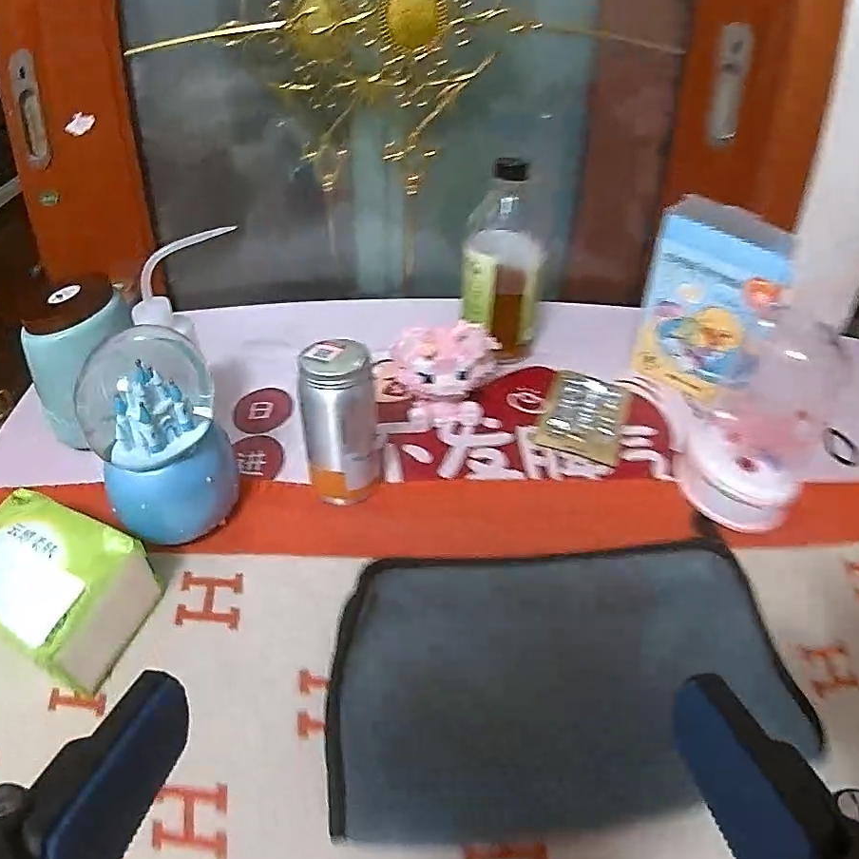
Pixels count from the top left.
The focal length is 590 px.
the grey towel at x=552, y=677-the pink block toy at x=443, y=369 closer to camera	grey towel
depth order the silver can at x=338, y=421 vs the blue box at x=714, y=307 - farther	blue box
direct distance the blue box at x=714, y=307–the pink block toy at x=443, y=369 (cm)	26.0
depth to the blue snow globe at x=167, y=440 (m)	0.365
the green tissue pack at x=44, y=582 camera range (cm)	29.9
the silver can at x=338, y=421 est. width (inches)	2.0
